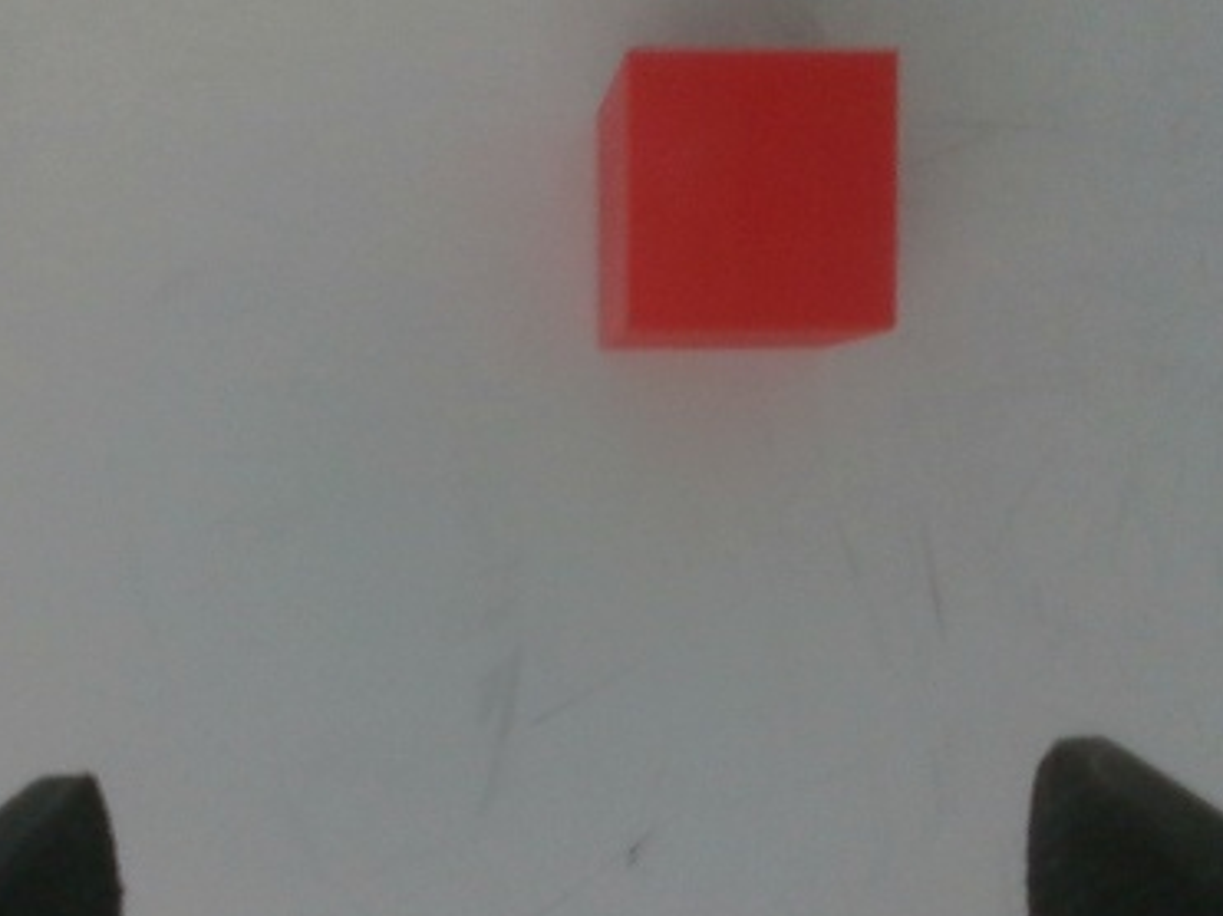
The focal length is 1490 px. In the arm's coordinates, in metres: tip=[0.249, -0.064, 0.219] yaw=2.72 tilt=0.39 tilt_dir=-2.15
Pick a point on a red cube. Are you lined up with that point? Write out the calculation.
Red cube: at (749, 136)
Going straight down, the gripper lands at: (516, 633)
Offset right in the image ≈ 0.042 m
Offset up in the image ≈ 0.089 m
Image right, in the arm's axes = (cos(yaw), sin(yaw)) = (cos(2.72), sin(2.72)) = (-0.912, 0.409)
Image up, in the arm's axes = (-sin(yaw), cos(yaw)) = (-0.409, -0.912)
Move = offset right · image right + offset up · image up = 0.042 · (-0.912, 0.409) + 0.089 · (-0.409, -0.912) = (-0.075, -0.064) m
New position = tip + move = (0.249, -0.064) + (-0.075, -0.064) = (0.174, -0.128) m
Distance to move = √((-0.075)² + (-0.064)²) = 0.099 m
Lined up (within 0.02 m)? 0.099 ≥ 0.02, so no
